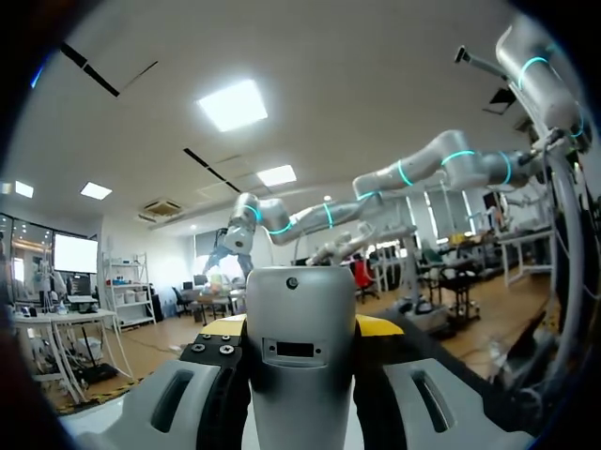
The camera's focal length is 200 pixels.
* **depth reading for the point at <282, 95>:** 1.67 m.
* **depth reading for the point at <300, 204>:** 4.83 m.
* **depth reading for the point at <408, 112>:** 2.02 m.
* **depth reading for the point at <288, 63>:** 1.28 m.
